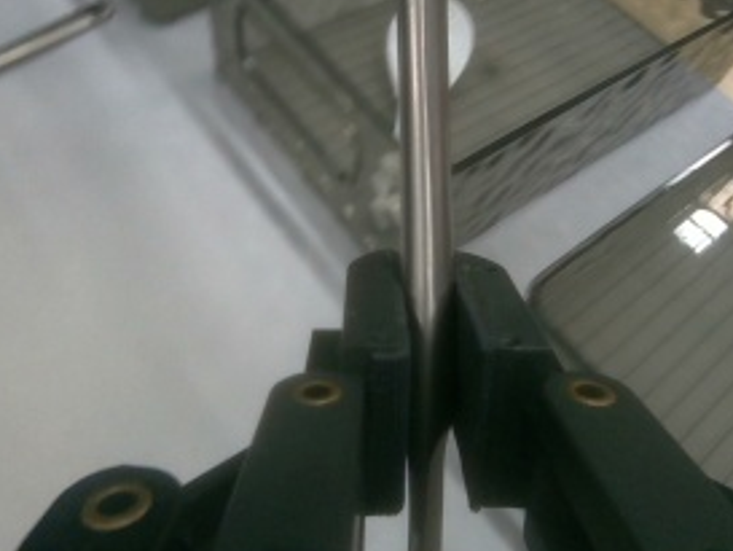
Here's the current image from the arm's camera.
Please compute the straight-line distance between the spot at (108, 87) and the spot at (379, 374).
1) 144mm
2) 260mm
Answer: 2
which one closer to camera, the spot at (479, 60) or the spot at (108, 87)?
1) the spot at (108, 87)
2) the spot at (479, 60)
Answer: 1
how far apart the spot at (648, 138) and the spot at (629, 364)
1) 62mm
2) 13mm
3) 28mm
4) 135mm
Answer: 4
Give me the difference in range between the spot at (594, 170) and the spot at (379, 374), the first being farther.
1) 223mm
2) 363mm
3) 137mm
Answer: 1
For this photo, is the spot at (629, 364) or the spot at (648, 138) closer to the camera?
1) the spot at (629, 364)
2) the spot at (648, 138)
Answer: 1
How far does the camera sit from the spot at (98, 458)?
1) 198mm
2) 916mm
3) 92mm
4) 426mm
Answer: 1
